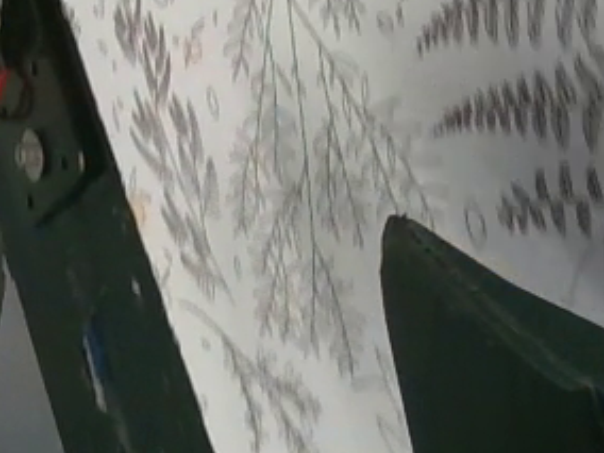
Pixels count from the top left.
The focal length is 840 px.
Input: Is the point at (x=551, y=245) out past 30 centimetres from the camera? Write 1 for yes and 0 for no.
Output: 0
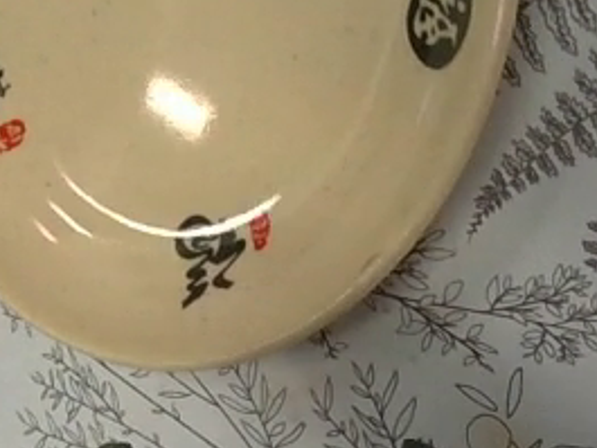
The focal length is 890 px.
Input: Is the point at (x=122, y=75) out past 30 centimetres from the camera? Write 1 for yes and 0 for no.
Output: 0
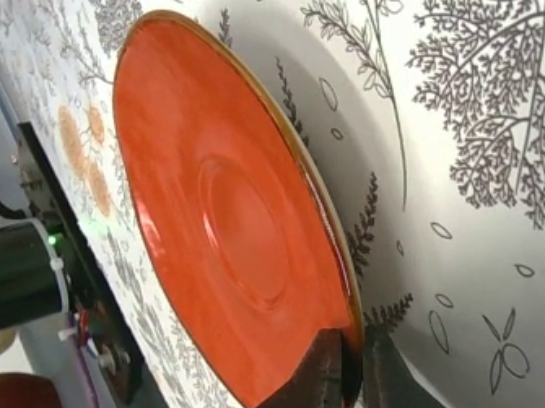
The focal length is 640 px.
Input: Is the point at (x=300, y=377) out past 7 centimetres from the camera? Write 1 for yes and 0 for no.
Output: 1
